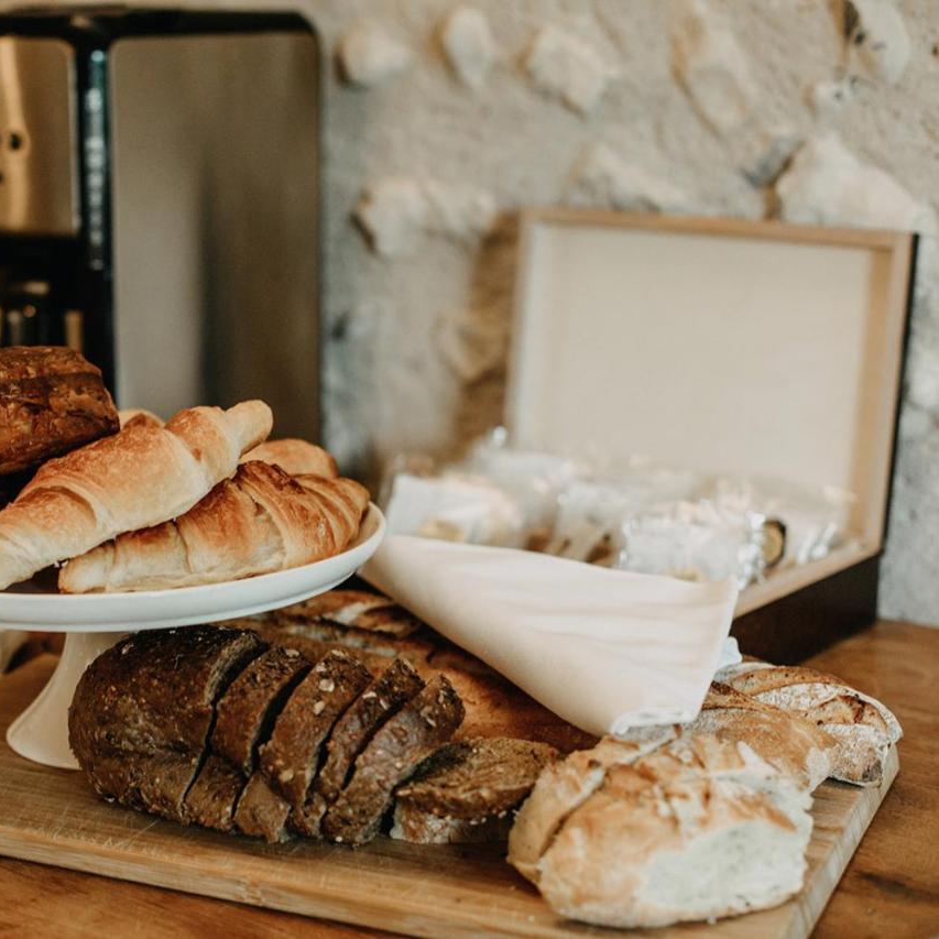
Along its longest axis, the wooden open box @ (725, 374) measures 12 inches.
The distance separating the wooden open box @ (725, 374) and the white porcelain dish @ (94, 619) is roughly 23 inches.
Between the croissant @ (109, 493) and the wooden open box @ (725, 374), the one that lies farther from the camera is the wooden open box.
